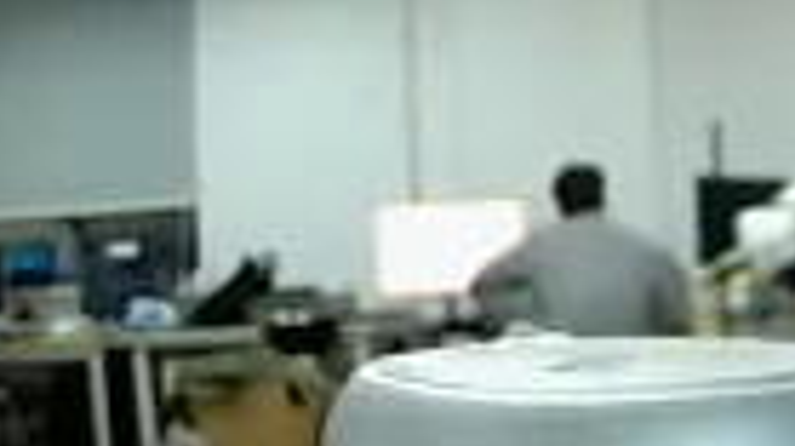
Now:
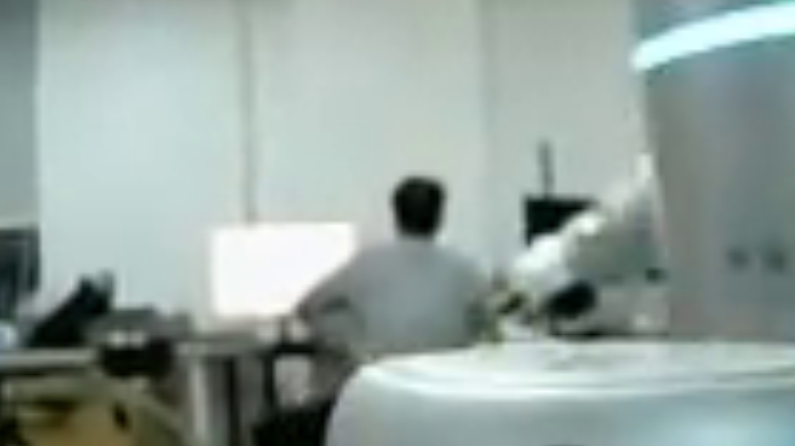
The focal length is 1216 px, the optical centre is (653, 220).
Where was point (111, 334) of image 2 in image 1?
[274, 313]
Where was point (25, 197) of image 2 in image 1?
[185, 177]
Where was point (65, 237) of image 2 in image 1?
[226, 217]
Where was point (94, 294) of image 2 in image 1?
[256, 273]
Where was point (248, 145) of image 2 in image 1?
[413, 125]
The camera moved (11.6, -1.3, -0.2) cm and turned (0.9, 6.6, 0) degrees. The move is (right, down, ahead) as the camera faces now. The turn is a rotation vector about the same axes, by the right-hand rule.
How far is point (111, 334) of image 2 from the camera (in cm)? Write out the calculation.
Match in image 1: (274, 313)
Lens distortion: too large to triangulate
Estimated depth ≈ 431.4 cm
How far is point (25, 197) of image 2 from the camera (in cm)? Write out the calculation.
Match in image 1: (185, 177)
Lens distortion: too large to triangulate
Estimated depth ≈ 465.2 cm
